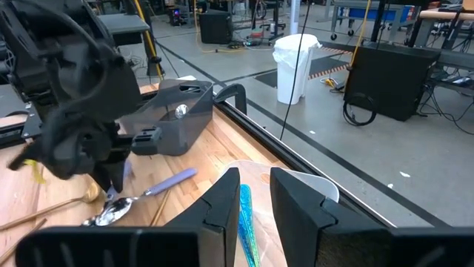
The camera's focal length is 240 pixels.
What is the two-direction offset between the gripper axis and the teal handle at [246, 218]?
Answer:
right by 1 mm, then down by 144 mm
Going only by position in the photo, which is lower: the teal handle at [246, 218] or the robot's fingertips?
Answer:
the teal handle at [246, 218]
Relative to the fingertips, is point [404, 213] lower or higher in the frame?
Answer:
lower
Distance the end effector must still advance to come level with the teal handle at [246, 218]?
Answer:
144 mm
